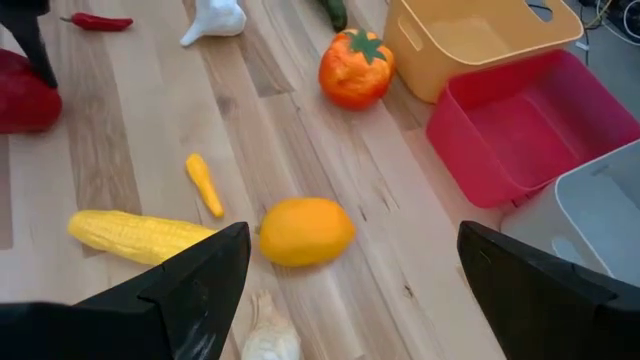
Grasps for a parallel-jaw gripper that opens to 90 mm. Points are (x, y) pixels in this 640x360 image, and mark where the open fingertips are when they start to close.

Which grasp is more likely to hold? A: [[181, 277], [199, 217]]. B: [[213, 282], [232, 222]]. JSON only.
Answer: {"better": "A", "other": "slips"}

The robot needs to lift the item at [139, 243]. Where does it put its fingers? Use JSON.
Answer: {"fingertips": [[129, 278], [155, 212]]}

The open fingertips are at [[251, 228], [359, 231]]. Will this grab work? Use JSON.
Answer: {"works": true}

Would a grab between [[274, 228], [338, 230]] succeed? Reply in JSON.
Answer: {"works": false, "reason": "too_narrow"}

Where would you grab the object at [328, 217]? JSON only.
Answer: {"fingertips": [[251, 260], [350, 214]]}

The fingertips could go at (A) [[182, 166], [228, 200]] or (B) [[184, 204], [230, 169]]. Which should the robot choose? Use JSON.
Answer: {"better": "B", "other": "slips"}

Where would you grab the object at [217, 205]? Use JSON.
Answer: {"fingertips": [[187, 197], [225, 179]]}

